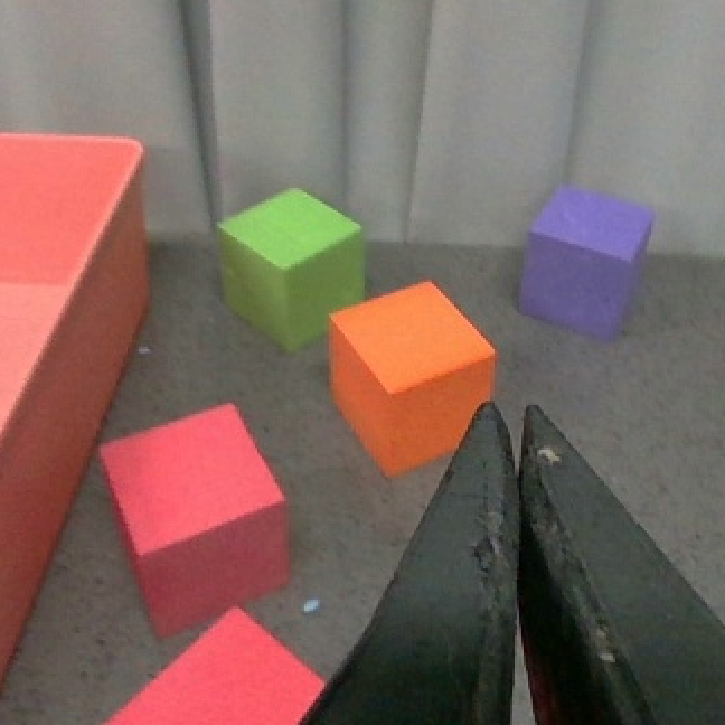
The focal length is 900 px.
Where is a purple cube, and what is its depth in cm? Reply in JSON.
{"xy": [587, 240], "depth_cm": 51.2}
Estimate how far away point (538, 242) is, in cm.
52.1
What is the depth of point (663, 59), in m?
0.541
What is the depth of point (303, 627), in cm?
37.2
